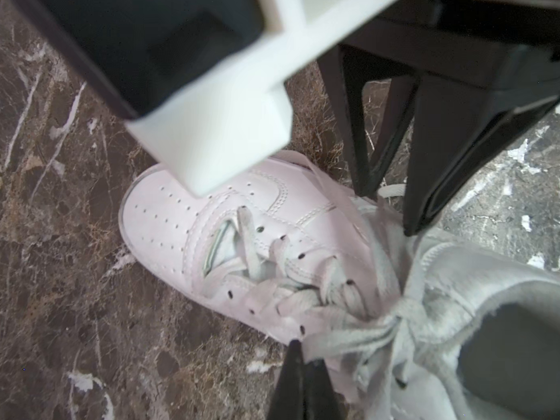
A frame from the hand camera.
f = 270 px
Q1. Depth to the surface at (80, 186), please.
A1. 23.3 centimetres.

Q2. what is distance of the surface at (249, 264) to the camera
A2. 12.8 centimetres.

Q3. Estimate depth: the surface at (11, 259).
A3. 23.5 centimetres.

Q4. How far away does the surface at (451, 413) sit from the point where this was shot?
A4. 8.6 centimetres.

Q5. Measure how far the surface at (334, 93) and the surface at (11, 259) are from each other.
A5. 27.8 centimetres.

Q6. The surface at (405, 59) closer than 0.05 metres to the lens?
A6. Nope.

